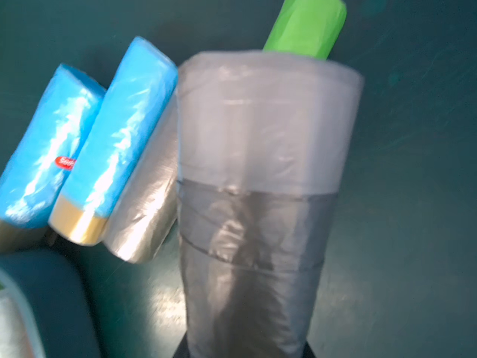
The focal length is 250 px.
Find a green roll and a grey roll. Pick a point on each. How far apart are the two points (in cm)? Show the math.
Green roll: pixel (313, 13), depth ≈ 16.0 cm
Grey roll: pixel (268, 108), depth ≈ 5.6 cm
Difference across the image ≈ 10.3 cm
Depth difference = 16.0 - 5.6 = 10.4 cm
Straight-line distance = √(difference across the image² + depth difference²) = √(10.3² + 10.4²) = 14.6 cm
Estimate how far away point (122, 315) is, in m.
0.24
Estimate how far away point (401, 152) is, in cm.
19.6
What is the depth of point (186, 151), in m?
0.07
